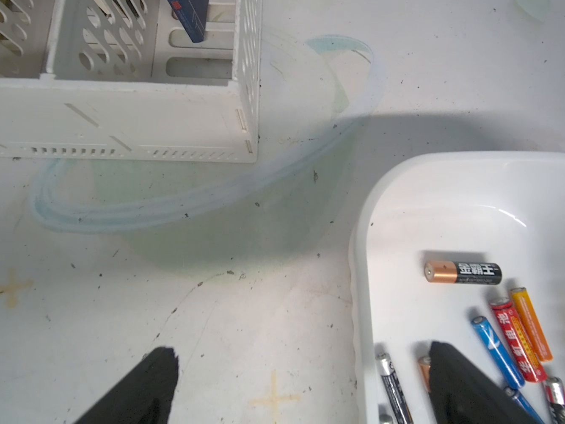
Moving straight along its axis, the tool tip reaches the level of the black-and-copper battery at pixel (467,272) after 3.3in.
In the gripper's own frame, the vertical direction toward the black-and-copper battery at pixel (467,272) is down.
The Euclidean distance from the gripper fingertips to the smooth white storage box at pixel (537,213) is 8.2in.
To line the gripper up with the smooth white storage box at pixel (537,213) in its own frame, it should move 6.8in to the right and 0.9in down.
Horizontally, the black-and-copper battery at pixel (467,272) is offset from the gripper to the right.
